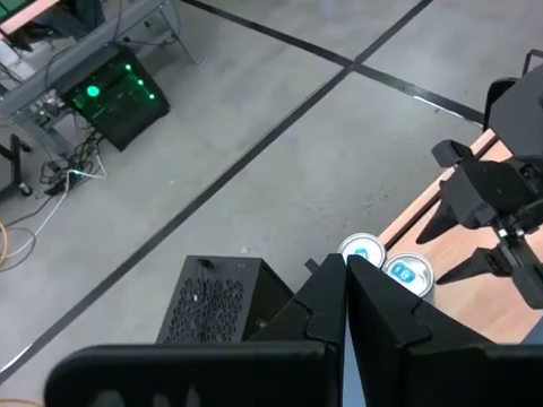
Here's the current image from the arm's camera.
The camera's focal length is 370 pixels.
Q: Please tell me whether the surface at x=507, y=162 or the surface at x=77, y=46 is farther from the camera.
A: surface at x=77, y=46
Q: Could you estimate how far the surface at x=118, y=97 is from the camera in m? Just the number.
A: 2.45
Q: Quick one: depth of the surface at x=322, y=54 in m? Just the number.
A: 2.34
Q: Tell me the distance from the viewpoint to the surface at x=6, y=223. Report lengths in m. Just the number.
A: 2.59
Q: Please report the distance between the lens and the surface at x=39, y=280. Report lengths in m. Just the number.
A: 2.16
